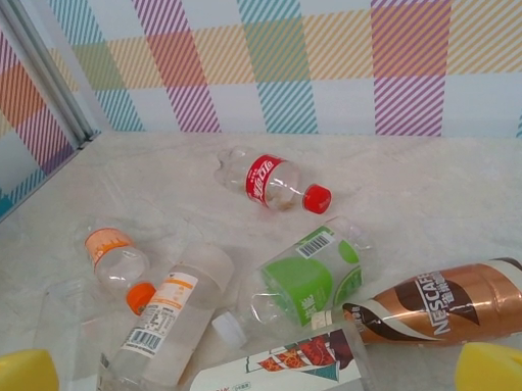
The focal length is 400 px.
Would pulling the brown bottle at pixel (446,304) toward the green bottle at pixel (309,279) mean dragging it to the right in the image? no
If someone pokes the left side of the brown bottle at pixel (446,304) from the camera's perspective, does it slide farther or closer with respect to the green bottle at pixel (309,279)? farther
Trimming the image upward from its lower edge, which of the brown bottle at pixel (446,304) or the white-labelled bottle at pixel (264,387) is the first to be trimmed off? the white-labelled bottle
